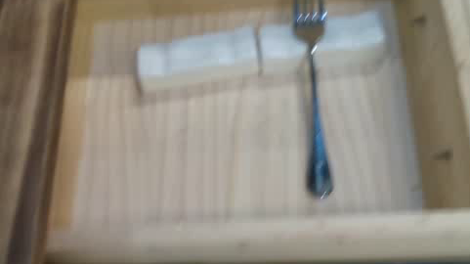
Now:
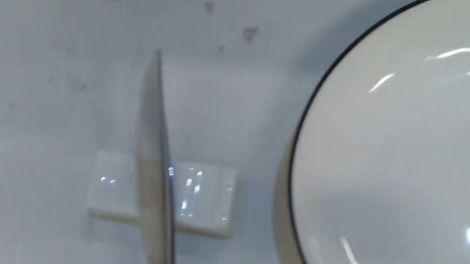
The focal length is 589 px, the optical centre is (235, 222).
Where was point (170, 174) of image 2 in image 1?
out of view
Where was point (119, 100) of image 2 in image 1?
out of view
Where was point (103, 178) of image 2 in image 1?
out of view
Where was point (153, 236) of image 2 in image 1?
out of view
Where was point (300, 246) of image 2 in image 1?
out of view
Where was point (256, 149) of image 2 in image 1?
out of view
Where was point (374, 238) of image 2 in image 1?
out of view
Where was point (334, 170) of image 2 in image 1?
out of view
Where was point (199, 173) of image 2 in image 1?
out of view
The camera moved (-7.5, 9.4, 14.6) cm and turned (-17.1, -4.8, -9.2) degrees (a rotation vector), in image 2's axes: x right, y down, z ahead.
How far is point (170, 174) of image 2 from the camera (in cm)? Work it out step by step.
Same point in image 1: out of view, so can't triangulate
Depth by eye ≈ 29.0 cm
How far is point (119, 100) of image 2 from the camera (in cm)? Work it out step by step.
Same point in image 1: out of view, so can't triangulate
Depth by eye ≈ 31.8 cm
